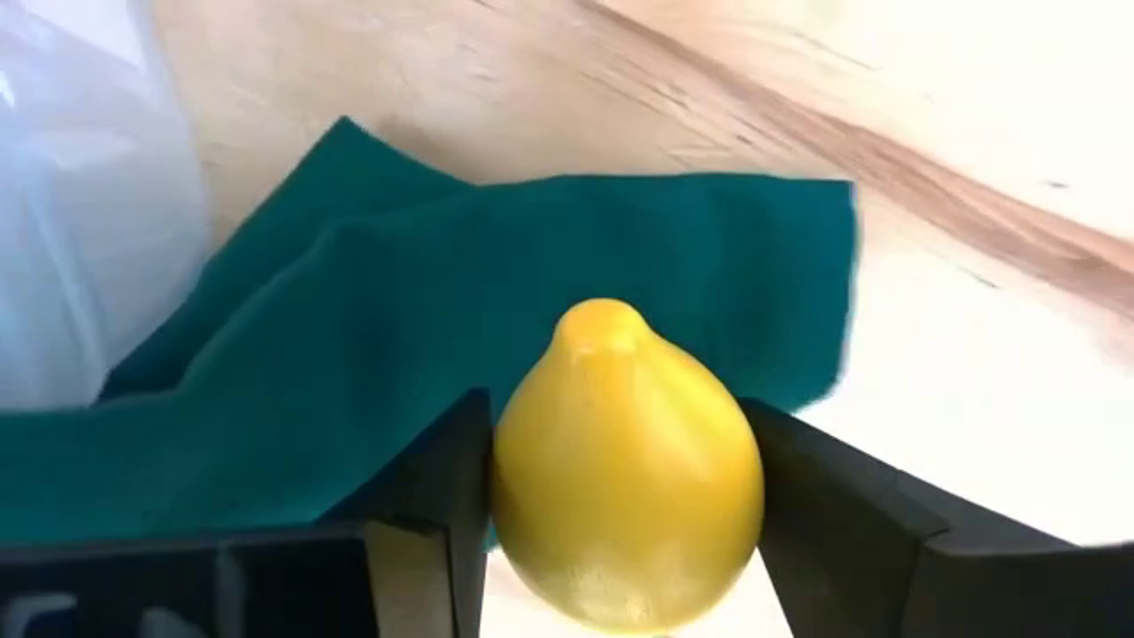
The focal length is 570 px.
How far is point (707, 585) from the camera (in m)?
0.084
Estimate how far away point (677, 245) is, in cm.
11.7
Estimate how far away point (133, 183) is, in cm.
12.5
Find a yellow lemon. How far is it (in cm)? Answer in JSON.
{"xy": [624, 465], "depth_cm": 7.7}
